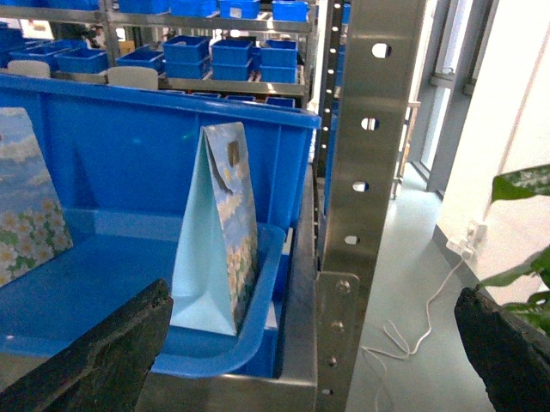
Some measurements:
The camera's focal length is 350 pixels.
Measured from the fingertips, the flower gift bag at (216, 259) is 6.5 inches away.
